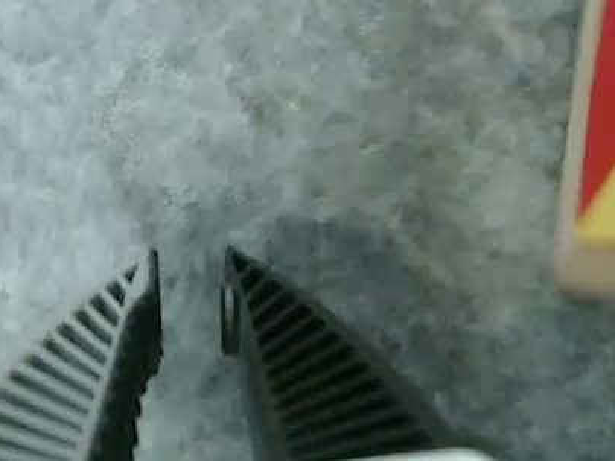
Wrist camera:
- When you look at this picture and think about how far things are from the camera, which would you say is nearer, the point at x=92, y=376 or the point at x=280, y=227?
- The point at x=92, y=376.
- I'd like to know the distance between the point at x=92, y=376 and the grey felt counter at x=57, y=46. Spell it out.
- Ninety-nine millimetres.
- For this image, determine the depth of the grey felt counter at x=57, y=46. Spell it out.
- One hundred sixty-one millimetres.
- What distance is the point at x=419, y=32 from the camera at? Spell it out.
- One hundred sixty-seven millimetres.
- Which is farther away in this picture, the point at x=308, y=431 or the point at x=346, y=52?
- The point at x=346, y=52.
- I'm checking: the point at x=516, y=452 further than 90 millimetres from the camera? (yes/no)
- Yes.
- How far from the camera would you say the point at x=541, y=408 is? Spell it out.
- One hundred fifty-three millimetres.
